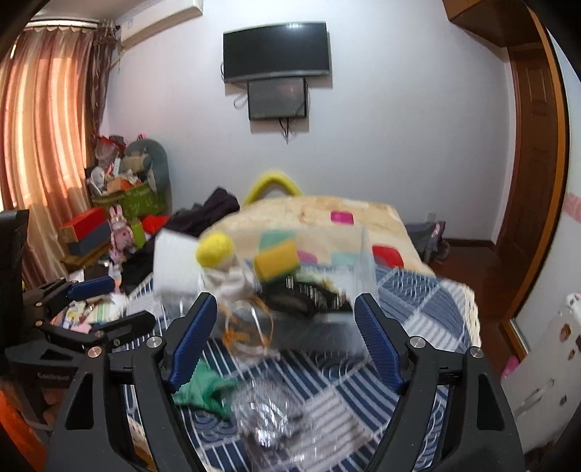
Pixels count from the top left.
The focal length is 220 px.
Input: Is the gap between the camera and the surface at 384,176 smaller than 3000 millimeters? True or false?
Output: true
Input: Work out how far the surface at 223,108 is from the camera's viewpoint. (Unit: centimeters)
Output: Looks like 140.4 centimeters.
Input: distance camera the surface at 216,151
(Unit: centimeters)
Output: About 156.6 centimeters from the camera.
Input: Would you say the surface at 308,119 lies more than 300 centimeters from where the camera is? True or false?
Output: false
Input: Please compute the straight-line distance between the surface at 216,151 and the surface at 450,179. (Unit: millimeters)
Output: Just about 1867 millimeters.
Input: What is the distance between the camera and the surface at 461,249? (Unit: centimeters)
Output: It's 159.4 centimeters away.
